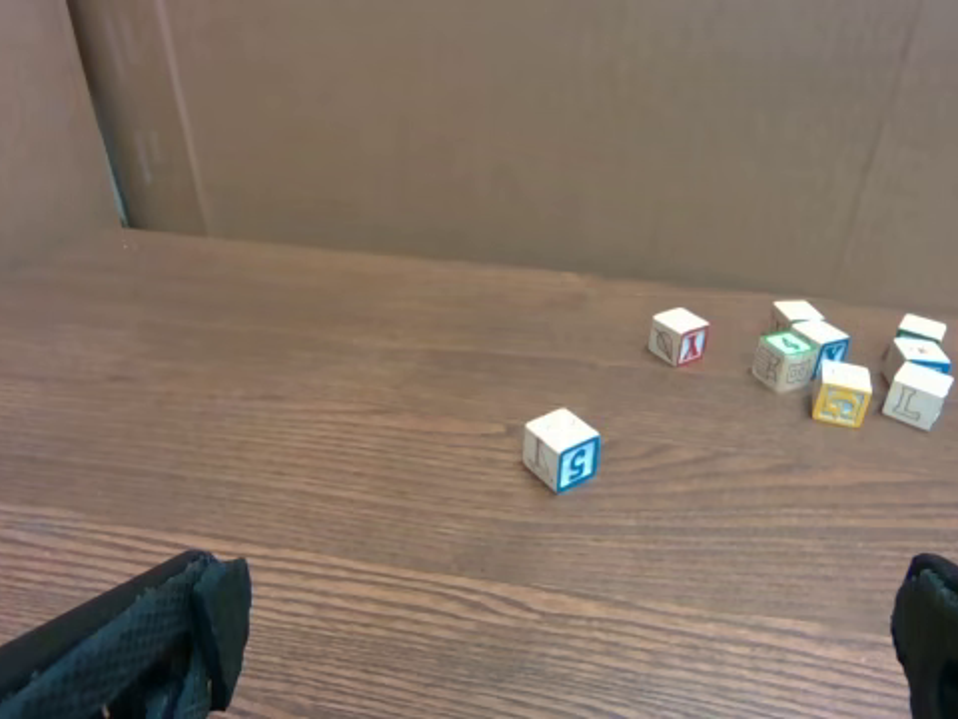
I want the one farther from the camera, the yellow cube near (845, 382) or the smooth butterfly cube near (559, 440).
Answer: The yellow cube is deeper.
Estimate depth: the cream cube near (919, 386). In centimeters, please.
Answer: 42 centimeters, roughly.
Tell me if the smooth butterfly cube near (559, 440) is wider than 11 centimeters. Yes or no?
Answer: no
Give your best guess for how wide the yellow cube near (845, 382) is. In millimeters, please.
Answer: Looks like 34 millimeters.
